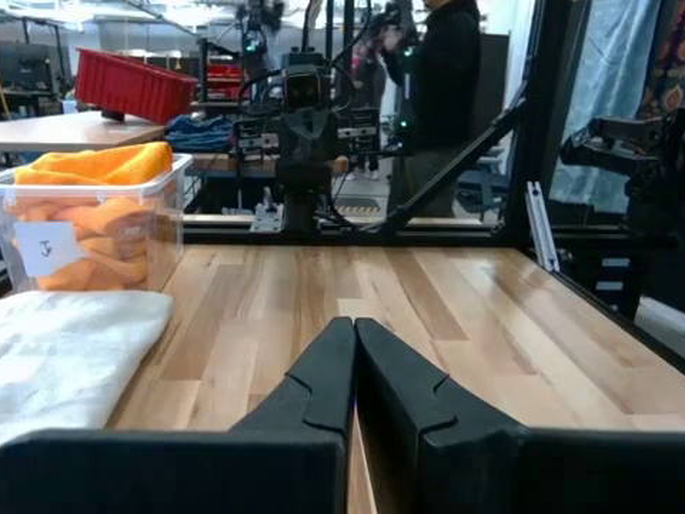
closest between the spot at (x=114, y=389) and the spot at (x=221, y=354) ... spot at (x=114, y=389)
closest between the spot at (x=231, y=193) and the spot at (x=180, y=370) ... spot at (x=180, y=370)
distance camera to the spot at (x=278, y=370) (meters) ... 0.427
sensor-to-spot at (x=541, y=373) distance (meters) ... 0.445
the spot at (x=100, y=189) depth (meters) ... 0.436
